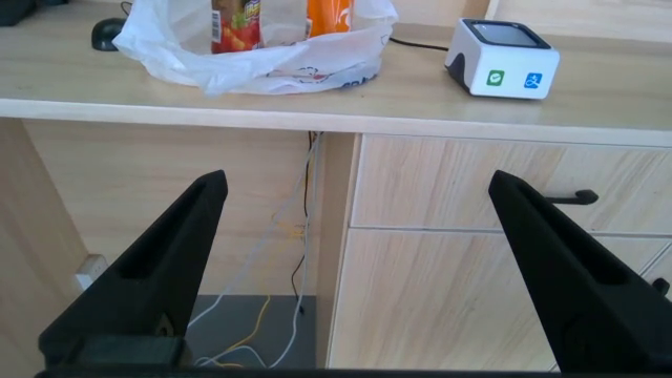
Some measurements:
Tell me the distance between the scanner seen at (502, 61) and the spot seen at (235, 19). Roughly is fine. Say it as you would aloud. Three hundred three millimetres.
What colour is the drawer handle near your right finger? Black.
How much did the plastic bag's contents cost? I can't tell from the photo.
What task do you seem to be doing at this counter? Possibly bagging items at a checkout.
